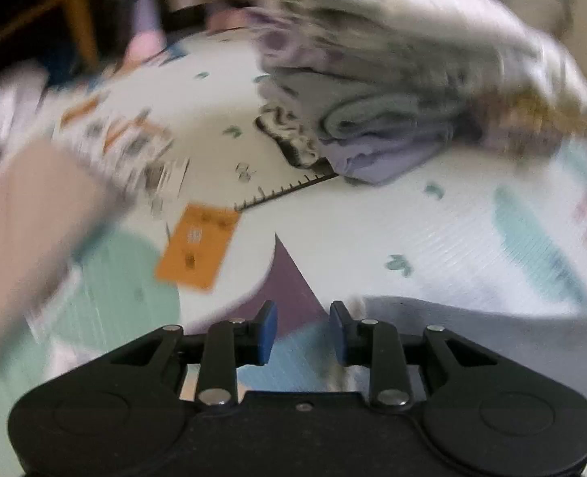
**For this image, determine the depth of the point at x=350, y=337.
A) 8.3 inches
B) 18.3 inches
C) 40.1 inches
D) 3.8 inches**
D) 3.8 inches

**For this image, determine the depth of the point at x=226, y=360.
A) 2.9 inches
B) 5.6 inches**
A) 2.9 inches

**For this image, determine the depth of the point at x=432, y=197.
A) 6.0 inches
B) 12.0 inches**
B) 12.0 inches

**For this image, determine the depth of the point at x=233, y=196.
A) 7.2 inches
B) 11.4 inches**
B) 11.4 inches

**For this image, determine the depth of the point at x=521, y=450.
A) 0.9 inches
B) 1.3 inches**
B) 1.3 inches

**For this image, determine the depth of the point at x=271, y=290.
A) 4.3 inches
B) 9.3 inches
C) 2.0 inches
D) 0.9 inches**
B) 9.3 inches

